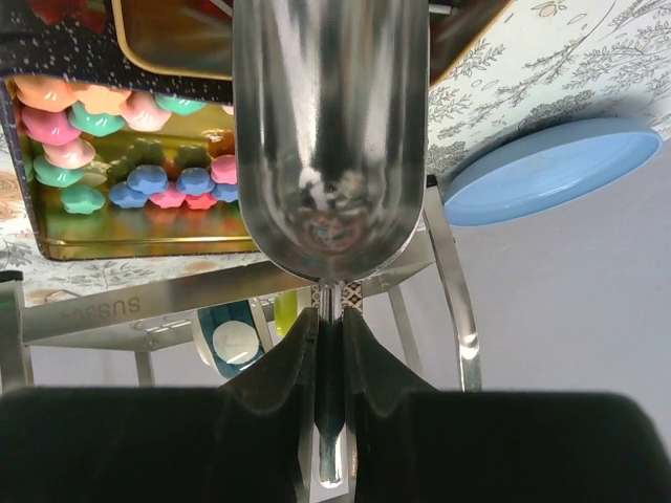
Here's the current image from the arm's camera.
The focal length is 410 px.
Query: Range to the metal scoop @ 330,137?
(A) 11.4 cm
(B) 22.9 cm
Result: (A) 11.4 cm
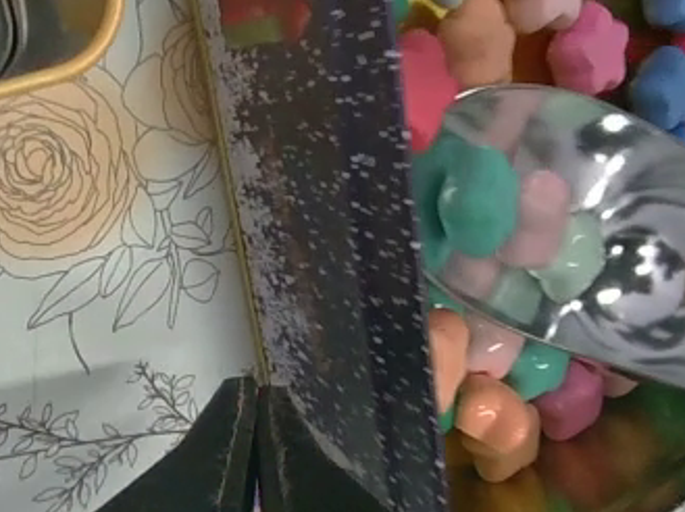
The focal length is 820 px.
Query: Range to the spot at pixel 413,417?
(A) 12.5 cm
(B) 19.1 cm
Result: (A) 12.5 cm
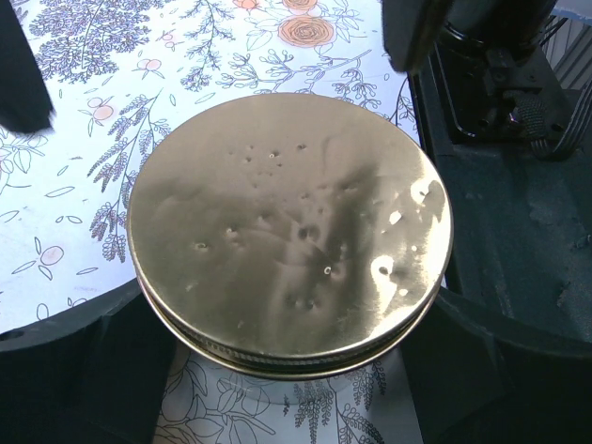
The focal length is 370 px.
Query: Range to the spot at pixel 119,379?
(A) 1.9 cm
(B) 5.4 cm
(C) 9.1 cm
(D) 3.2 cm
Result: (C) 9.1 cm
